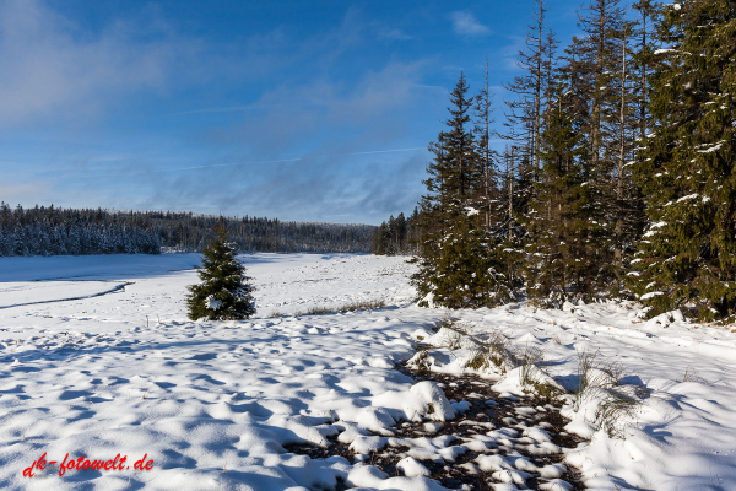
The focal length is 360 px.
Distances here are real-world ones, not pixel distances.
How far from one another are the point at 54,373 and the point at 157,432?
3.45m

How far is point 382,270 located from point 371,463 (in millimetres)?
35738

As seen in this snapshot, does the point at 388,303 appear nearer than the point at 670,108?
No

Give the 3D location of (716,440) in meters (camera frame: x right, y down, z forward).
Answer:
(3.11, 1.73, 3.17)

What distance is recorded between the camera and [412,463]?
285cm

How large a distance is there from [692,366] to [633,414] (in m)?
2.68

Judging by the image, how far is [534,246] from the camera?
10.8 meters

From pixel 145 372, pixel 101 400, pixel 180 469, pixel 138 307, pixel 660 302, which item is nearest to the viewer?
pixel 180 469

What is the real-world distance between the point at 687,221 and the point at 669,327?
2.26 metres

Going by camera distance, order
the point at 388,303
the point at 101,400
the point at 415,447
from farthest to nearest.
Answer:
the point at 388,303 > the point at 101,400 > the point at 415,447

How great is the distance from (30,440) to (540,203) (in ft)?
40.0

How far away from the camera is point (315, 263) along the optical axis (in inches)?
2445

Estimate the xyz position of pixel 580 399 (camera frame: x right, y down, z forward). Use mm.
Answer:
(2369, 1713, 3965)

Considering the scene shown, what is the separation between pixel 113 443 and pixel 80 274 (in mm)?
62266

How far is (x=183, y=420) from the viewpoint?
3.35 m

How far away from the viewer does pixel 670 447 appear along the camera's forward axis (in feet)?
9.74

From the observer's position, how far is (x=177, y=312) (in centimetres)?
1727

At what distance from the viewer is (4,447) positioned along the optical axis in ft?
9.29

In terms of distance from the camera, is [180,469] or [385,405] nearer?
[180,469]

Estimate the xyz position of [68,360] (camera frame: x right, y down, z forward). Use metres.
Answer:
(-5.12, 1.96, 6.08)

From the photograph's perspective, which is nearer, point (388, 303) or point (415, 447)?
point (415, 447)

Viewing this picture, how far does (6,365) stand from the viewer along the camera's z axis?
567cm

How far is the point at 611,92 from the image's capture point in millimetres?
13945
